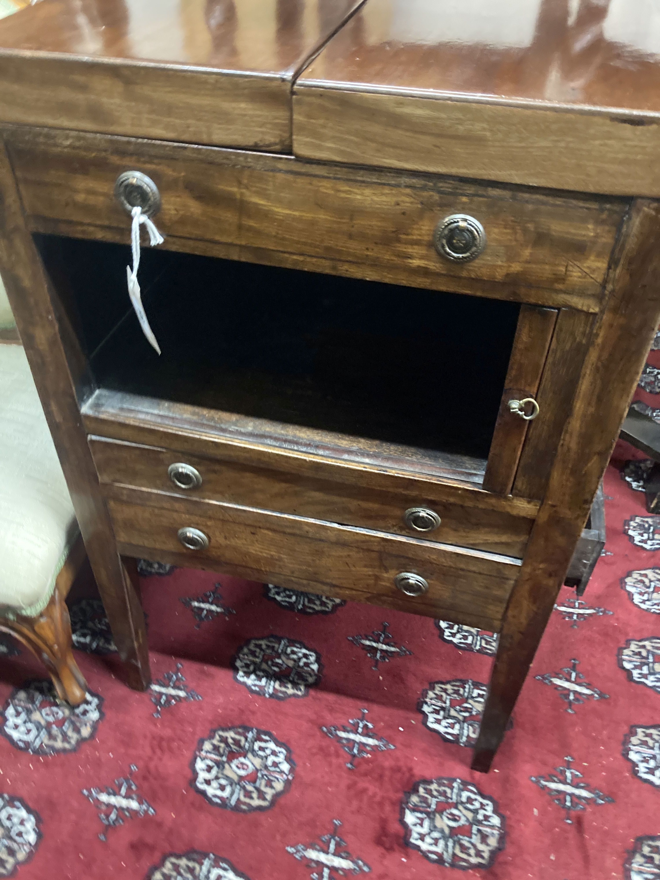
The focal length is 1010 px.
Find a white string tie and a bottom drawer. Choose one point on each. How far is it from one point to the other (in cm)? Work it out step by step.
White string tie: at (136, 263), depth ≈ 87.7 cm
Bottom drawer: at (319, 557), depth ≈ 109.1 cm
Difference across the image ≈ 32.2 cm
Depth difference = 109.1 - 87.7 = 21.4 cm
Straight-line distance = √(difference across the image² + depth difference²) = √(32.2² + 21.4²) = 38.7 cm
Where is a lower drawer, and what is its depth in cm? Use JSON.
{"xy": [325, 496], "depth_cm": 102.9}
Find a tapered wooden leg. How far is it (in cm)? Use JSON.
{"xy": [510, 667], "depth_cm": 111.9}
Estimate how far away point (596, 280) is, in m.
0.810
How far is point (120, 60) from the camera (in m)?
0.802
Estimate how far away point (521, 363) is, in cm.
87.0
